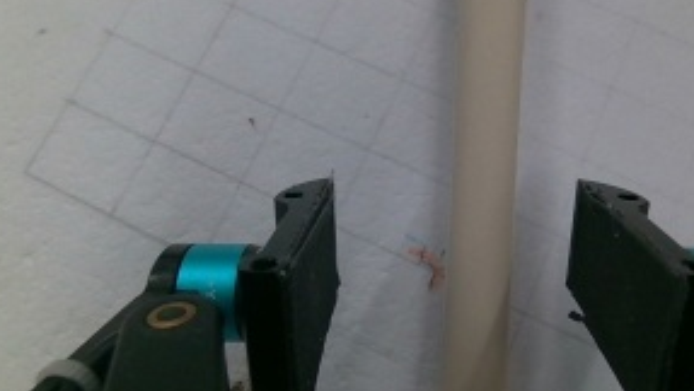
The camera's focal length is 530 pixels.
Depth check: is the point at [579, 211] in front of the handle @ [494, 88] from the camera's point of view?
Yes.
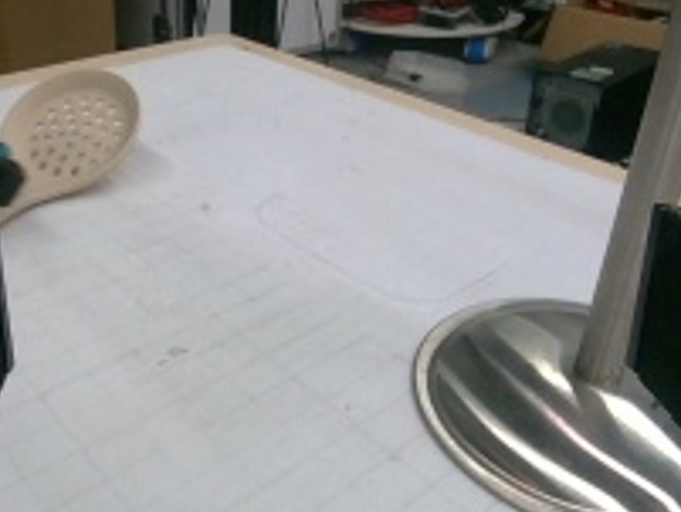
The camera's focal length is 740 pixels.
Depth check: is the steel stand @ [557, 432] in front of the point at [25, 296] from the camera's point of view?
Yes.
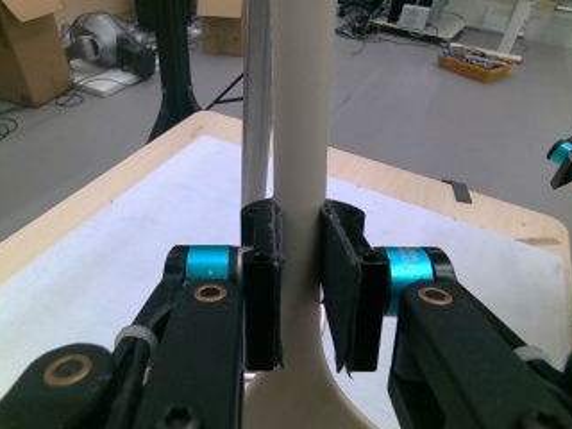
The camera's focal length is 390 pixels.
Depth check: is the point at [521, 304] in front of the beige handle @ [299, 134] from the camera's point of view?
No.
